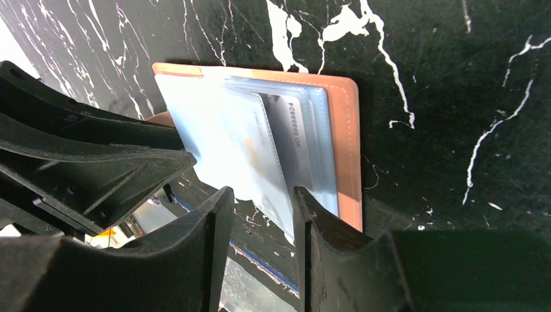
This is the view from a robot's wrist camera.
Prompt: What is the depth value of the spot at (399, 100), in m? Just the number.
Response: 0.11

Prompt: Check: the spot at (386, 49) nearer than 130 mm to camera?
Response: Yes

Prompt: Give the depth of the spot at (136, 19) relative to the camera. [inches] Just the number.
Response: 8

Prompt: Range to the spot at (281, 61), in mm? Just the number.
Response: 134

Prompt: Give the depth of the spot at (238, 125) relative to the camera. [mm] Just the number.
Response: 153

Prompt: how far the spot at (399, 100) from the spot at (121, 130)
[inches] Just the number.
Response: 7

